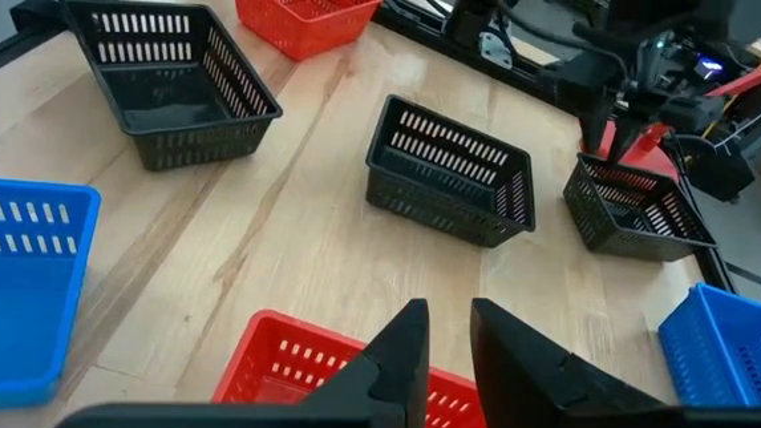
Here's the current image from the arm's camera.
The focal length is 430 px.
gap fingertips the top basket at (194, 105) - 0.361 m
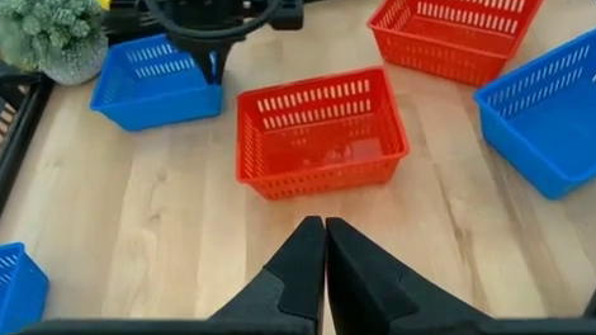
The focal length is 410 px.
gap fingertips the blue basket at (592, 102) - 0.414 m
